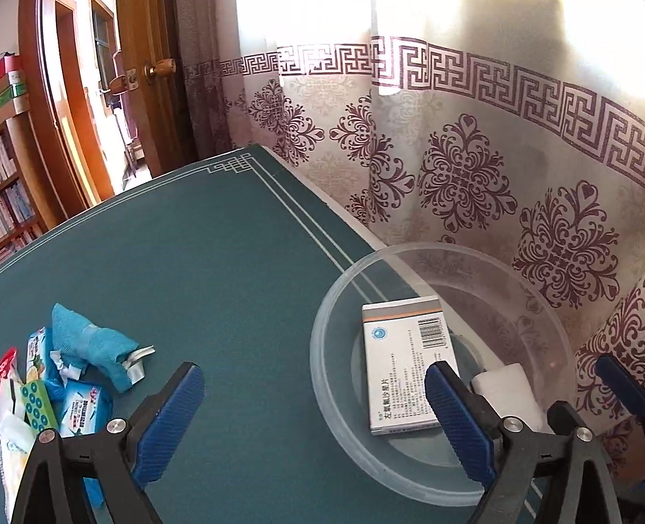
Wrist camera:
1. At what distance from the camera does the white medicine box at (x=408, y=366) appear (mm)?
Around 181 millimeters.
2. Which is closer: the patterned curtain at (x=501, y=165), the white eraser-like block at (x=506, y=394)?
The white eraser-like block.
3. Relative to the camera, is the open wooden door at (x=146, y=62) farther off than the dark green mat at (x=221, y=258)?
Yes.
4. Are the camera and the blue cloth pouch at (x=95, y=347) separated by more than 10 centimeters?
Yes.
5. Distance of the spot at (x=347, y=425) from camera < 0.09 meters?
No.
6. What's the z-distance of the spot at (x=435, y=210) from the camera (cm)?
Around 34 centimeters.
